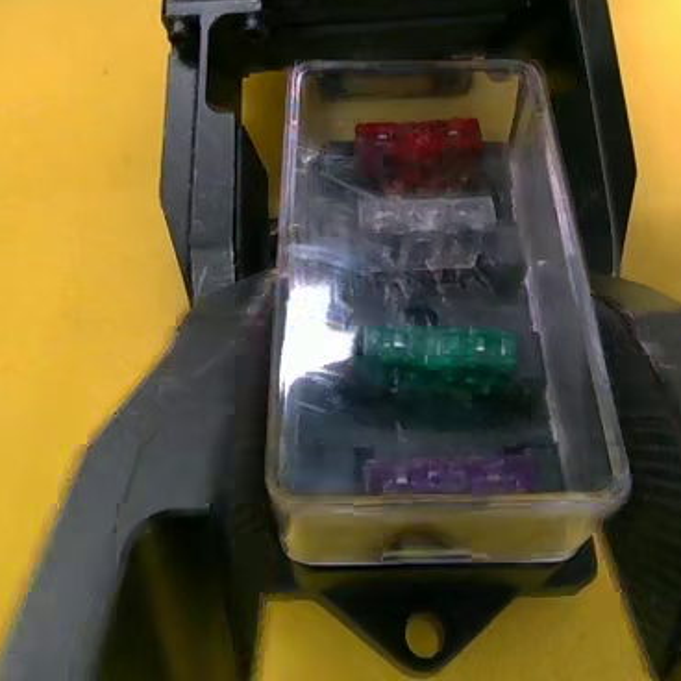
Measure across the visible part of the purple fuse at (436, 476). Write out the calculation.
Actual span ≈ 1.8 cm
Endpoints: (365, 479), (535, 472)
Span in the image = √((535 − 365)² + (479 − 472)²) = 170 px
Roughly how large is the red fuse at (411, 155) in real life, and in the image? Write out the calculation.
Actual span ≈ 1.8 cm
Endpoints: (358, 158), (480, 152)
Span in the image = √((480 − 358)² + (158 − 152)²) = 122 px
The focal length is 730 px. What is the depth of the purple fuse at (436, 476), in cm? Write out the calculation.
Depth = focal length × actual span / span in the image = 730 × 1.8 / 170 = 7.7 cm
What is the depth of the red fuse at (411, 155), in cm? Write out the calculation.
Depth = focal length × actual span / span in the image = 730 × 1.8 / 122 = 10.8 cm
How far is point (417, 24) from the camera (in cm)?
12.8
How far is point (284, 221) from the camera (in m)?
0.10
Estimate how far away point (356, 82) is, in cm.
10.8
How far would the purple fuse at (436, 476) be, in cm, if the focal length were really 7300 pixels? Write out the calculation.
Depth = focal length × actual span / span in the image = 7300 × 1.8 / 170 = 77.3 cm
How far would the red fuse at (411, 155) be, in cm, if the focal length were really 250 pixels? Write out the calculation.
Depth = focal length × actual span / span in the image = 250 × 1.8 / 122 = 3.7 cm
